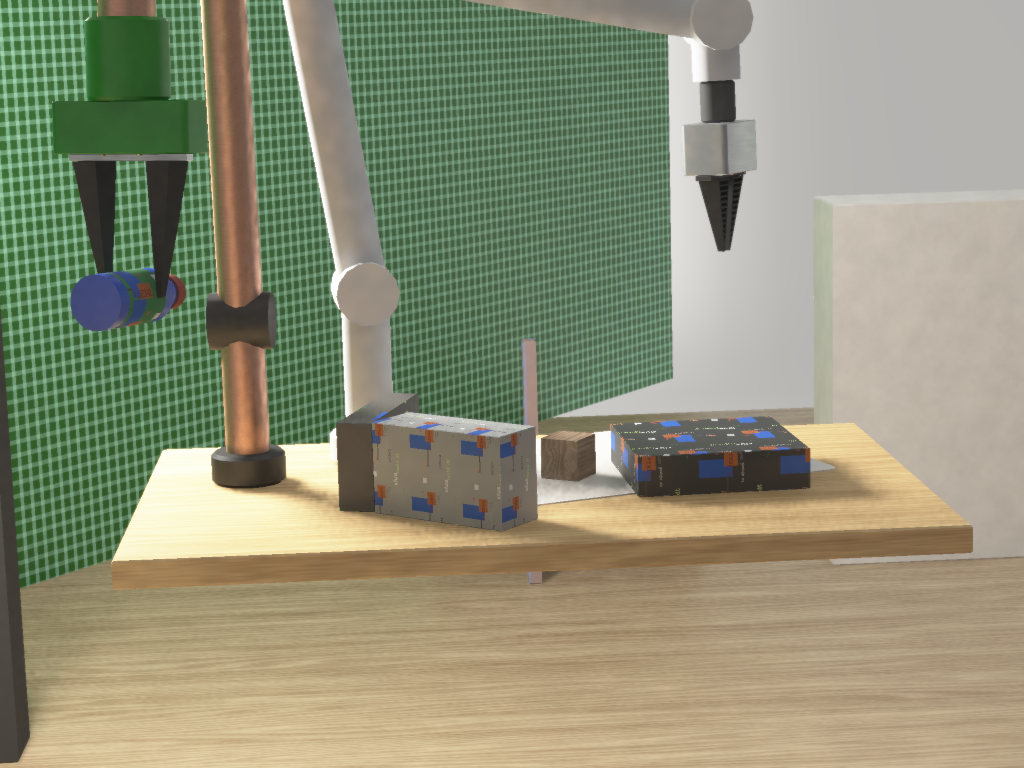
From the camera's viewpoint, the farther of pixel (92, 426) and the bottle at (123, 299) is pixel (92, 426).
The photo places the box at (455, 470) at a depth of 2.2 m.
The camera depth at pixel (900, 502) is 2.2 m.
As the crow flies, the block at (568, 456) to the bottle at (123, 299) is 0.7 m.
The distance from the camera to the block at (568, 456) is 2.3 m.
